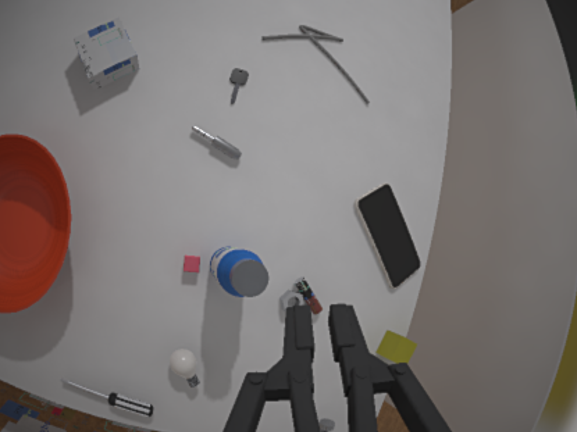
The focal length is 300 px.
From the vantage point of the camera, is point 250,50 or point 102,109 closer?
point 102,109

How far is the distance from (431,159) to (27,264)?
0.602m

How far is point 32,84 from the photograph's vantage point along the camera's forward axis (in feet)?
0.847

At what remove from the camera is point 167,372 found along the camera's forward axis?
0.986 ft

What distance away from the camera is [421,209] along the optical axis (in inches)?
17.69

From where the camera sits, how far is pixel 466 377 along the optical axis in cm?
46.6

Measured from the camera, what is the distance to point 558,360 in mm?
309

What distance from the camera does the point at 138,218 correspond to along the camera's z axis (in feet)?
1.000

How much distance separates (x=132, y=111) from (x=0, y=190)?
0.191m

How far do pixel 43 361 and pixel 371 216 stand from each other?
47.3 centimetres

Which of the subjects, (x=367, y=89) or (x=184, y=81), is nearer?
(x=184, y=81)

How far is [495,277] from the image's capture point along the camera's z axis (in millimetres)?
499

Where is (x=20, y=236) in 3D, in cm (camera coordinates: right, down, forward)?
(-30.8, 1.4, 24.6)

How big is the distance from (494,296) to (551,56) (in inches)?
23.59

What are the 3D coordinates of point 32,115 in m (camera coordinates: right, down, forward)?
(-0.311, -0.133, 0.260)

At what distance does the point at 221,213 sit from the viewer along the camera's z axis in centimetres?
33.9
